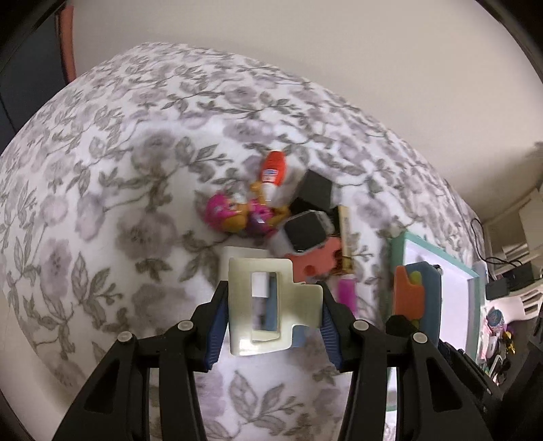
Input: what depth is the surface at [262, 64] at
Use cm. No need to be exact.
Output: 38 cm.
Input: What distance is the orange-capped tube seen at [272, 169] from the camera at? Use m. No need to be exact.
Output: 0.23 m.
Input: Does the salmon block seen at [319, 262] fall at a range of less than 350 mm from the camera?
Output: Yep.
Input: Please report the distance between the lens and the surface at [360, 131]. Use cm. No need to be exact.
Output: 35 cm.
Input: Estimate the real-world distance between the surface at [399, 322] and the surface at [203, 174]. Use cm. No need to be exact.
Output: 24 cm.
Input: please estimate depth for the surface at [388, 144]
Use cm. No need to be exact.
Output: 37 cm.
